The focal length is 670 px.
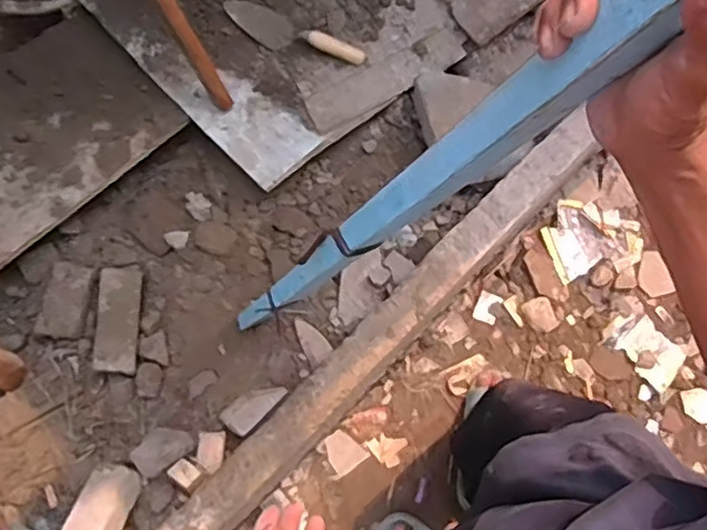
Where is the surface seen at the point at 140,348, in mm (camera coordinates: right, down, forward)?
(-419, 165, 1352)

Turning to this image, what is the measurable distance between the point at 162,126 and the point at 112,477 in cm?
70.2

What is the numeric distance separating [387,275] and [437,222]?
163 millimetres

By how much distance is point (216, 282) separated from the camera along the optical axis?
55.53 inches

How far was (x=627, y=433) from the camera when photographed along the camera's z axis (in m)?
0.642

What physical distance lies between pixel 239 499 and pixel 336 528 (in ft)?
1.084

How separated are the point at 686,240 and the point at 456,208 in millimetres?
1087

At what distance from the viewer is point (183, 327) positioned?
54.70 inches

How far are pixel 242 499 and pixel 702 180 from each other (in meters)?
1.012

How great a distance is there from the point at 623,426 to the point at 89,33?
4.420 ft

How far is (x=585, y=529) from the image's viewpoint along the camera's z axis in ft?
1.360

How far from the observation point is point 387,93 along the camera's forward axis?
1.463 meters

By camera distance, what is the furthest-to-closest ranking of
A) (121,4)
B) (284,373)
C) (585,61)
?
(121,4) → (284,373) → (585,61)

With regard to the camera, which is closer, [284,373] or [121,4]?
[284,373]

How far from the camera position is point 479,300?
1.550 meters

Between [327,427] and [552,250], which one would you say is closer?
[327,427]

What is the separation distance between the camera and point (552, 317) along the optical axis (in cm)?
155.9

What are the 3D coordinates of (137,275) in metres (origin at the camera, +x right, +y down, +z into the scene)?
(-0.435, 0.021, 1.383)

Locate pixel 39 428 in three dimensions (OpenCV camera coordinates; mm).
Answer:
(-609, 318, 1341)

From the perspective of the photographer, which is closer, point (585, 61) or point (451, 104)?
point (585, 61)

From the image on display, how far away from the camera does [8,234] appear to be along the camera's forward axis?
1.348 metres

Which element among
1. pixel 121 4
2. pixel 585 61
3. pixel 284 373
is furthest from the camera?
pixel 121 4

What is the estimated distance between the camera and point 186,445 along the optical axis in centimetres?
127.3
